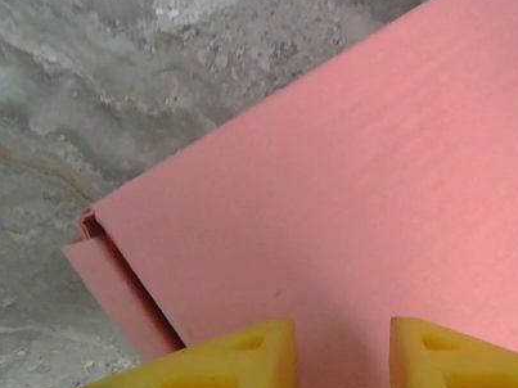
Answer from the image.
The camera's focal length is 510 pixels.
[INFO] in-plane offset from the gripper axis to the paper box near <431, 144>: 2.0 cm to the right / 2.5 cm up
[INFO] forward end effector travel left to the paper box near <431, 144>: 3.7 cm
